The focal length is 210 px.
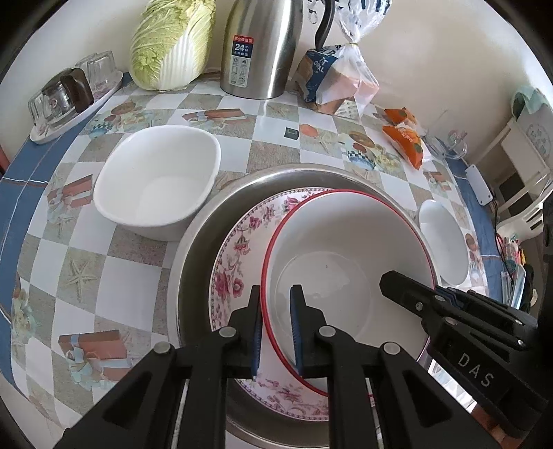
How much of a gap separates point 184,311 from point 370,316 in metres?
0.135

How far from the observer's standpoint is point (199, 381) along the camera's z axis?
0.053 metres

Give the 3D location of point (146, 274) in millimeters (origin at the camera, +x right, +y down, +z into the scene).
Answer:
(-120, 34, 169)

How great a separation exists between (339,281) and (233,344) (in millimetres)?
103

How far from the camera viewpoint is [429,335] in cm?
7.6

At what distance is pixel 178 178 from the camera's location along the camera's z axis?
215mm

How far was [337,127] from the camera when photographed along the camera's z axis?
0.320 metres

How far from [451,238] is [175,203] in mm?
356

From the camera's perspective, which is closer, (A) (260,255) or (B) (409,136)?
(A) (260,255)

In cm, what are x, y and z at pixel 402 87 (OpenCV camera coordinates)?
(31.9, -37.6, 36.1)

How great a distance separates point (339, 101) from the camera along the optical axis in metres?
0.298

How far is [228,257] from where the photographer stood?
14.0 centimetres

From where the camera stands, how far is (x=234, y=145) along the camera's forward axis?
25.3cm

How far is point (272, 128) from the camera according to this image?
281 millimetres

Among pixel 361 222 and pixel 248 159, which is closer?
pixel 361 222

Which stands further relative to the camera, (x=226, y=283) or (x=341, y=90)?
(x=341, y=90)

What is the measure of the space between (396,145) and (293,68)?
0.266 m

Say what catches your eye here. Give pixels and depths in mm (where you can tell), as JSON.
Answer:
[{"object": "steel thermos jug", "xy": [259, 48]}, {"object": "white square bowl", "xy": [156, 187], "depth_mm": 206}, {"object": "cabbage", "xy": [169, 45]}, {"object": "pink floral plate", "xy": [238, 263], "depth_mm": 148}, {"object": "wide steel basin", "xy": [194, 263], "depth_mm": 128}]
